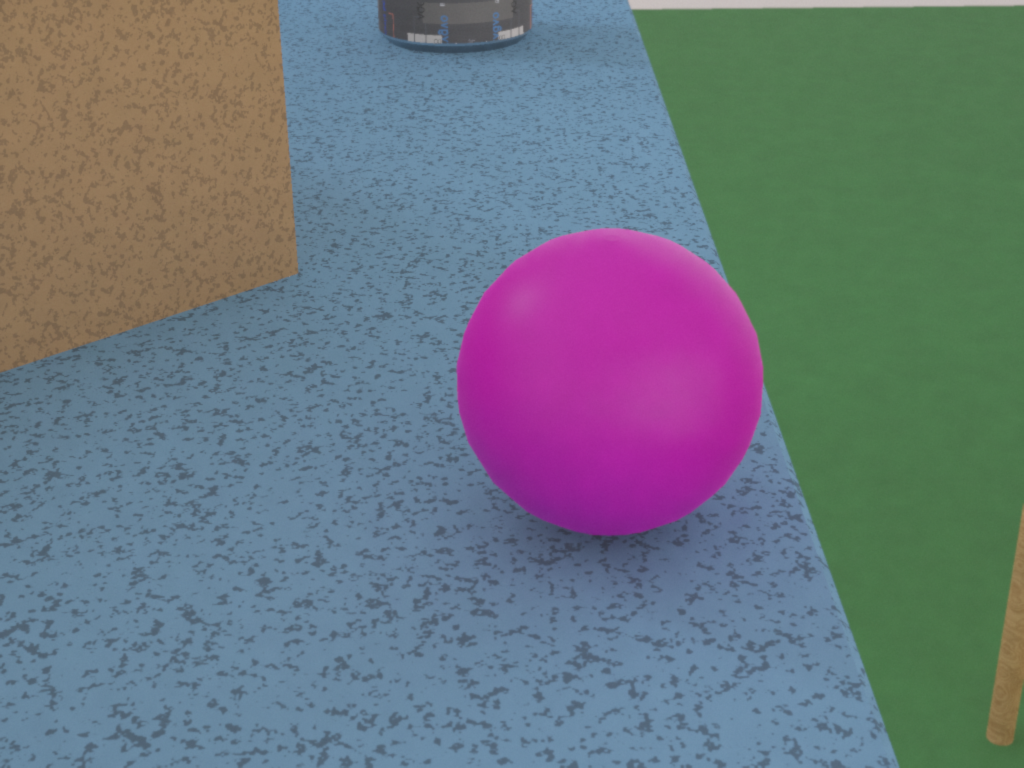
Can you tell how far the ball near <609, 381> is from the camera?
25cm.

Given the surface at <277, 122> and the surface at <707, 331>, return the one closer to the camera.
The surface at <707, 331>.

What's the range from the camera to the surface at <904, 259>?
289cm.

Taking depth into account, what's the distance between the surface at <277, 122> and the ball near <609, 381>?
17cm.

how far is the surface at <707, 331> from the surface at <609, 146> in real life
26cm.

